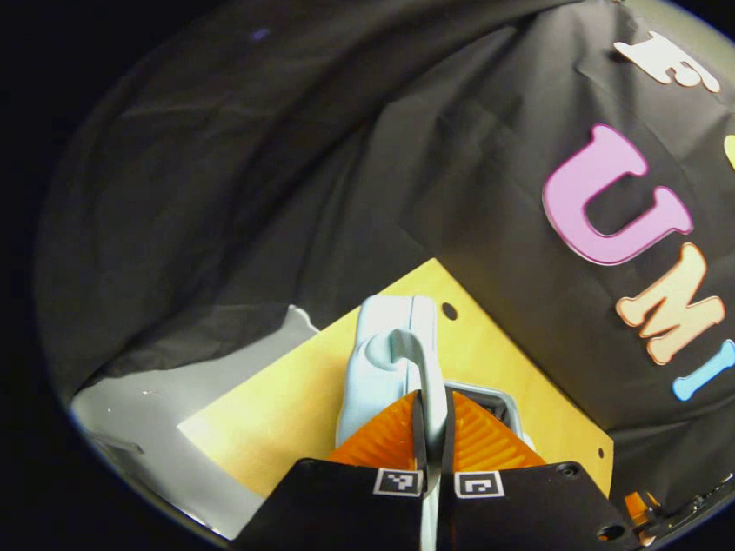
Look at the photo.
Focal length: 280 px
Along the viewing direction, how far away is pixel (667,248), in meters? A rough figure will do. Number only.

0.33

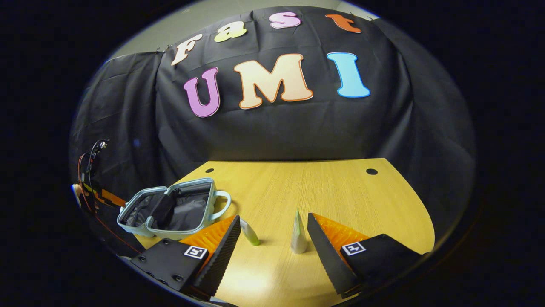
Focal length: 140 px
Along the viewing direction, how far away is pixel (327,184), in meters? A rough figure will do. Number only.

0.51

